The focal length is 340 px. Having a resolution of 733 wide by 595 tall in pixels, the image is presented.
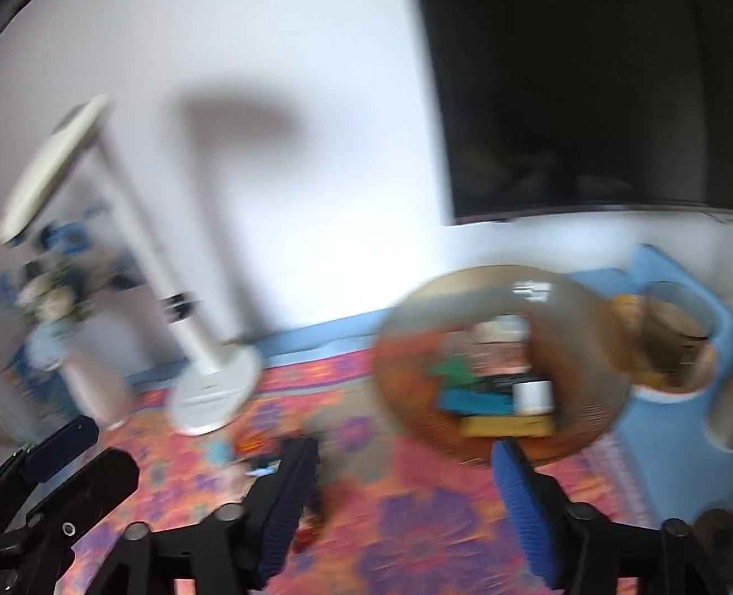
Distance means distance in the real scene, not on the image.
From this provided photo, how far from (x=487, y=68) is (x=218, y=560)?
376 millimetres

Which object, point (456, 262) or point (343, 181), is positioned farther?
point (456, 262)

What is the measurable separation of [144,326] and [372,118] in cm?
49.6

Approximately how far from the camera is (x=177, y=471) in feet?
1.14

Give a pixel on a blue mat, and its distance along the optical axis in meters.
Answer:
[672,434], 0.231 meters

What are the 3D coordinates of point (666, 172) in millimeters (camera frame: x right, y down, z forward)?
(373, -186, 297)

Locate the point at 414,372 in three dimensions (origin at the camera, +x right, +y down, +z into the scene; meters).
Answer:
(0.052, 0.082, 0.366)

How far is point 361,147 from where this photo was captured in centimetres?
40.0

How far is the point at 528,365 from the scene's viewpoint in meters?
0.34

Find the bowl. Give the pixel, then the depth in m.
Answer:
[583,317], 0.337 m

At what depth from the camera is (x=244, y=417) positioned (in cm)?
39.9

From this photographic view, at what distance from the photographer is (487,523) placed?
226mm

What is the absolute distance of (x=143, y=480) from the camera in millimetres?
341

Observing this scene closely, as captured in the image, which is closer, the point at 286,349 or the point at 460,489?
the point at 460,489

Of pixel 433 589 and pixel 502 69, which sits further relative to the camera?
pixel 502 69

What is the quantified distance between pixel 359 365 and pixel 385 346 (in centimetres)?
7.7

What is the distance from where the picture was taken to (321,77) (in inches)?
13.73

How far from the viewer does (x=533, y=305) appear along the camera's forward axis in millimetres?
387

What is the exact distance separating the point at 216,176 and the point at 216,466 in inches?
14.27
